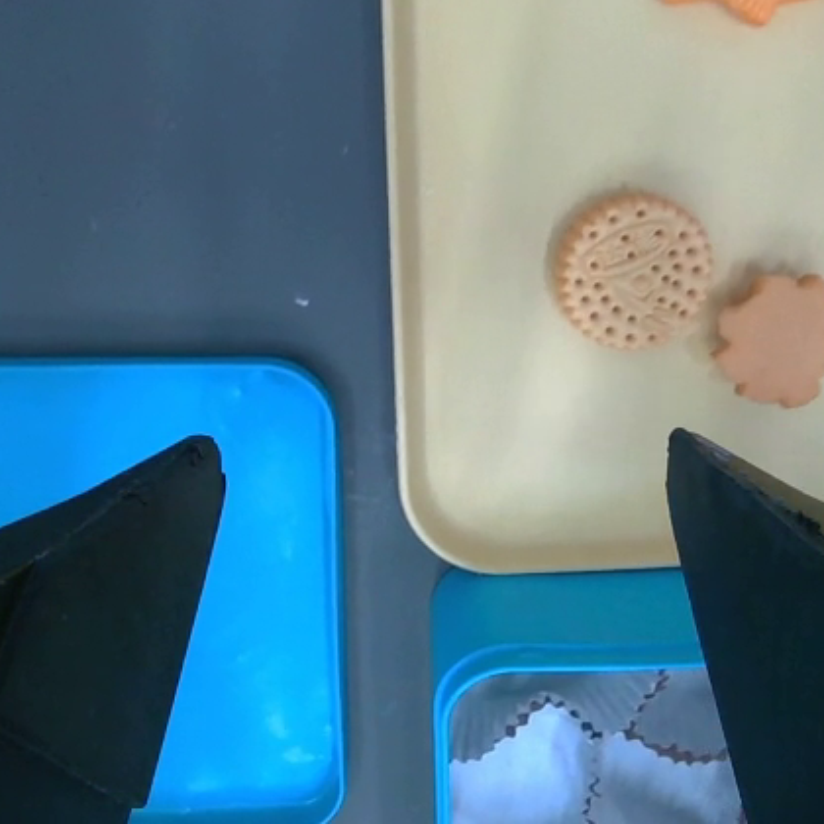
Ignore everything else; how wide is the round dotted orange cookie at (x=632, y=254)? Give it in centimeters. 4.8 cm
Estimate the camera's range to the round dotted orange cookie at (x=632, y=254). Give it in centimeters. 23.5 cm
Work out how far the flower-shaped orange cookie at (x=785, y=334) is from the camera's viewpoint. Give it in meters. 0.240 m
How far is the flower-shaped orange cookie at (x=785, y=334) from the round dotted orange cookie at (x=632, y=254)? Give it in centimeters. 5.6 cm
